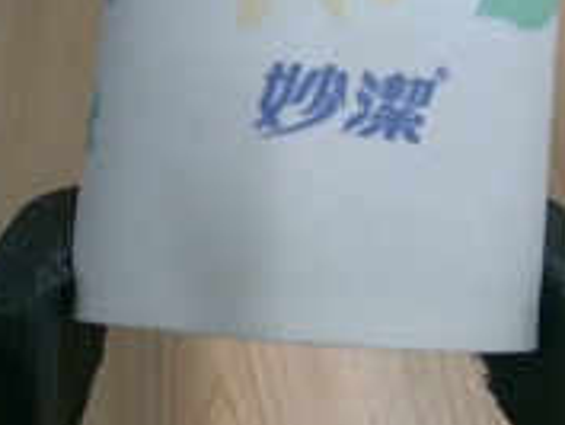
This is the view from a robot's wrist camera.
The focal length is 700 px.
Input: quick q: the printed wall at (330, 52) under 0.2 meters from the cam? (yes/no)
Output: Yes.
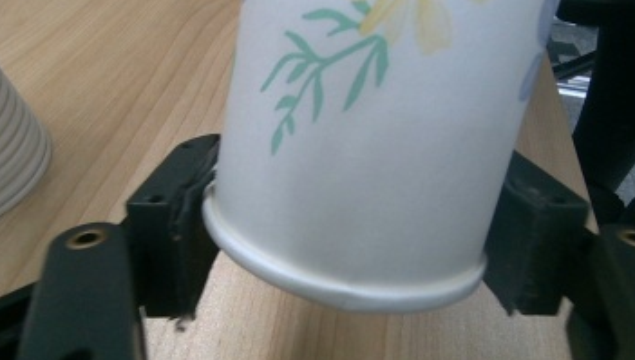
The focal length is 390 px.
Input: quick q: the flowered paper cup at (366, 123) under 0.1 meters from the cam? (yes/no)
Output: Yes.
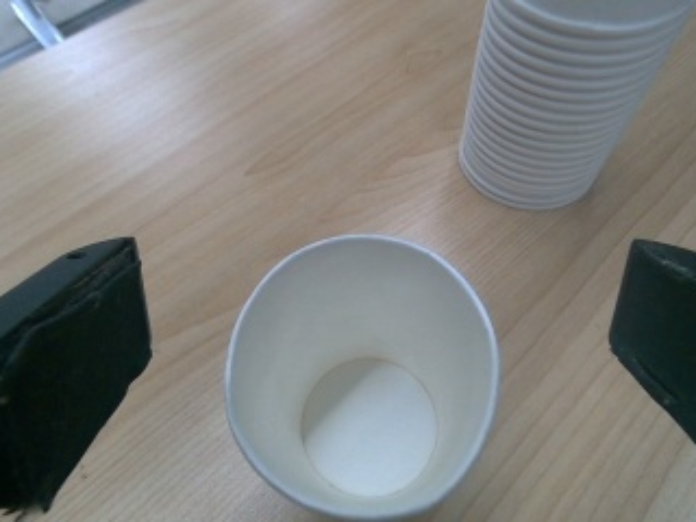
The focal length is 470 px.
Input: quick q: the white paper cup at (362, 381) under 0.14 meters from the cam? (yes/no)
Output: No.
